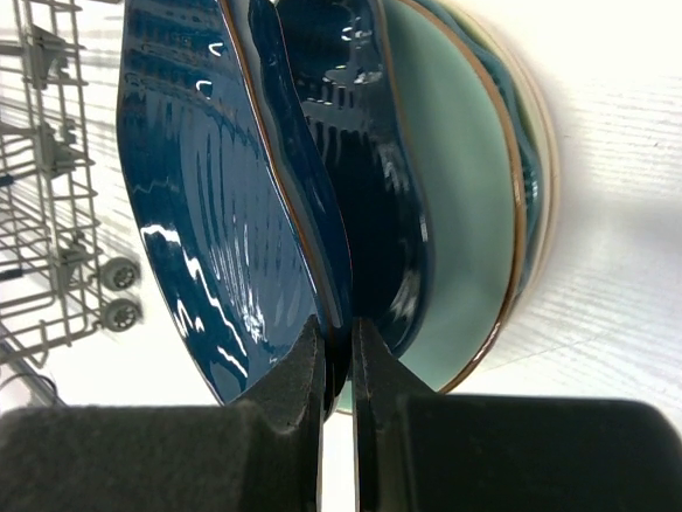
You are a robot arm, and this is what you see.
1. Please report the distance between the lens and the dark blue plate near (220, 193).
around 7.4in
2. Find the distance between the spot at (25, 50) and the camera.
around 13.7in
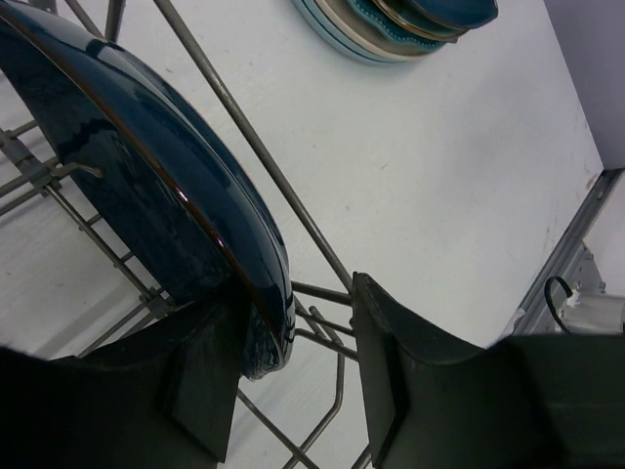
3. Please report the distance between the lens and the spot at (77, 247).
around 9.4in
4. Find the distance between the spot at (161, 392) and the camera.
around 2.7in
